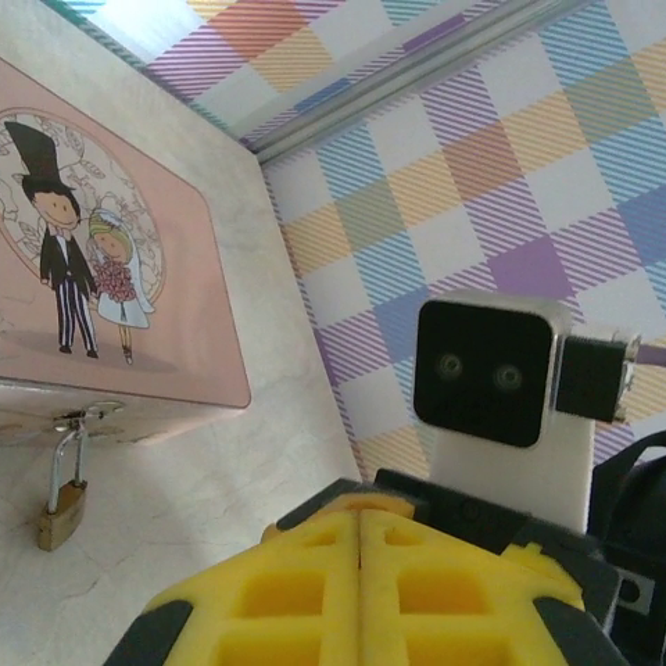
If you had to move the padlock located at column 61, row 511 by hand to line it up with the gripper, which sideways direction in the image would you move it?
[1] left
[2] right
2

If the gripper's fingertips can travel only 0.1 m, is the tin located at column 57, row 250 out of reach?
[1] No
[2] Yes
2

Picture-wise, is the tin located at column 57, row 250 up or down from the padlock located at column 61, row 511?
[1] down
[2] up
2

